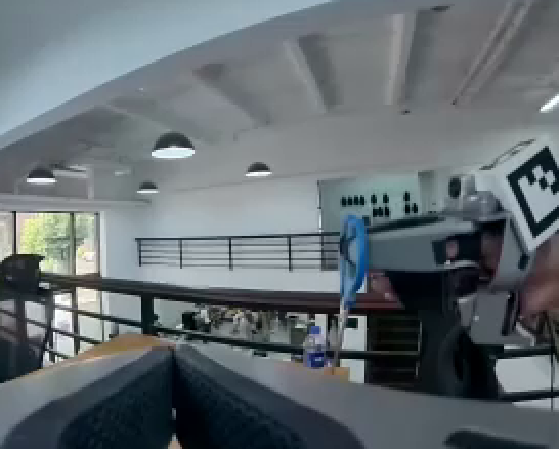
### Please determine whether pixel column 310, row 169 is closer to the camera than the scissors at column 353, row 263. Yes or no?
no

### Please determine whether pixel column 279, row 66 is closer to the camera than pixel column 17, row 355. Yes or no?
no

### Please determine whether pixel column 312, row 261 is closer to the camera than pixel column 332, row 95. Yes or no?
no

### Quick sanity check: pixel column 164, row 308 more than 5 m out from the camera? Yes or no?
yes

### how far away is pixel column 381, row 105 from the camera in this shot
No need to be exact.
The camera sees pixel column 381, row 105 at a depth of 7.1 m.

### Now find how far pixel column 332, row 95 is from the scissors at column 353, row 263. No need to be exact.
The scissors at column 353, row 263 and pixel column 332, row 95 are 6.8 m apart.

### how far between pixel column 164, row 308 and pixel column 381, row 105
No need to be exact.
A straight line from pixel column 164, row 308 to pixel column 381, row 105 would be 7.1 m long.

